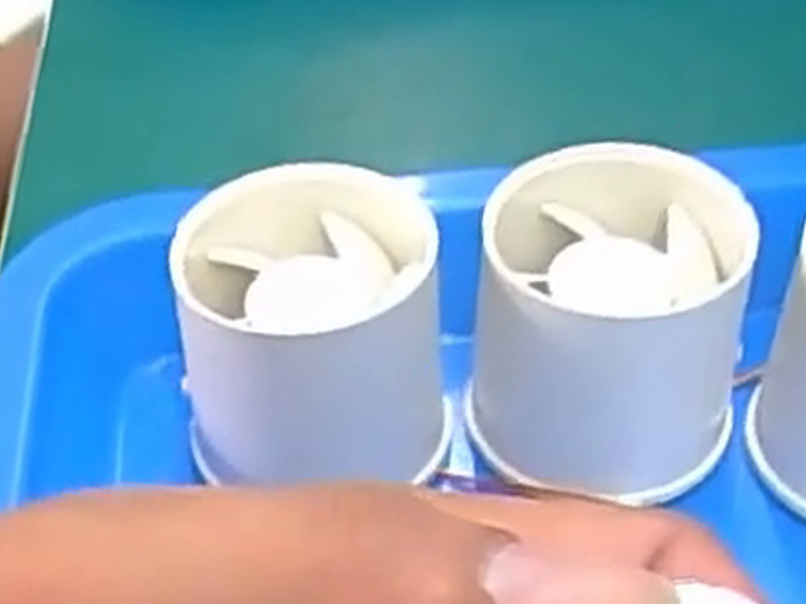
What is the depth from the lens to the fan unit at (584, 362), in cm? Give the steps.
Edge pixels: (611, 140), (611, 501)
Physical size across the view ≈ 7.5 cm
Apparent size = 501 − 140 = 361 px
Focal length ≈ 1450 px
Distance = focal length × physical size ÷ apparent size = 1450 × 7.5 ÷ 361 = 30.1 cm
